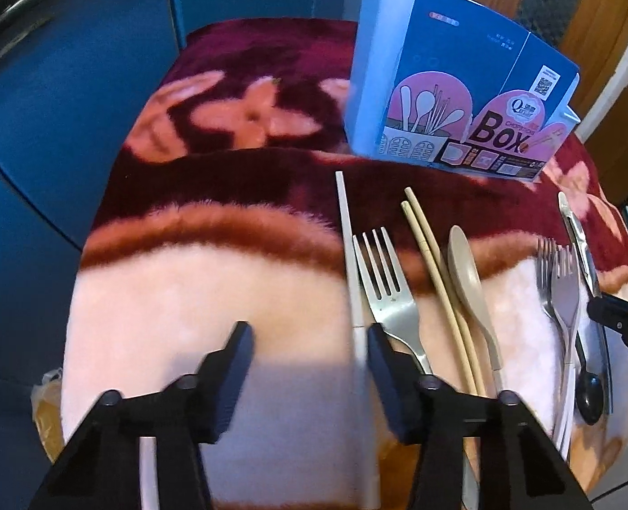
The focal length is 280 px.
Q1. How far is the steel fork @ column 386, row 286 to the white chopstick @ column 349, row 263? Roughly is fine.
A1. 2 centimeters

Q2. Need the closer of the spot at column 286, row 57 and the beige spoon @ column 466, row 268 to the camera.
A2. the beige spoon @ column 466, row 268

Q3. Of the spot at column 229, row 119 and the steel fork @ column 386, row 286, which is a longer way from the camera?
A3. the spot at column 229, row 119

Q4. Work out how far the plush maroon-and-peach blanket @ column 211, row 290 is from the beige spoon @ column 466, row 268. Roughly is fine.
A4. 13 centimeters

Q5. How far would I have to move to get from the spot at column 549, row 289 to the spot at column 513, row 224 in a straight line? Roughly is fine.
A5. 5 centimeters

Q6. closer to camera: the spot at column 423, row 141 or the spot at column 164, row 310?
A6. the spot at column 164, row 310

